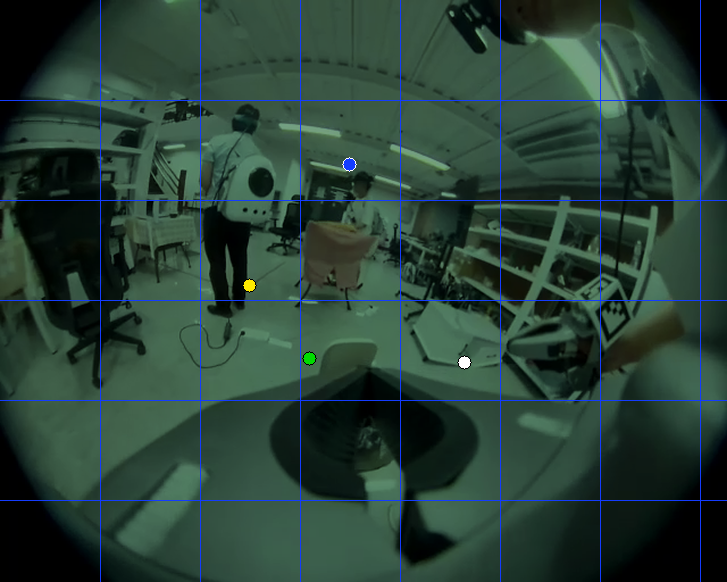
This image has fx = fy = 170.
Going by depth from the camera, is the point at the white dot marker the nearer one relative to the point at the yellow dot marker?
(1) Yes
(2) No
1

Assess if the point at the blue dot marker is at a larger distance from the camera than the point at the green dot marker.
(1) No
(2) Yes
2

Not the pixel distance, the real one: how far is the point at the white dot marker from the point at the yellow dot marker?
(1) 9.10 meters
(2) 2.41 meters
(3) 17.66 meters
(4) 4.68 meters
2

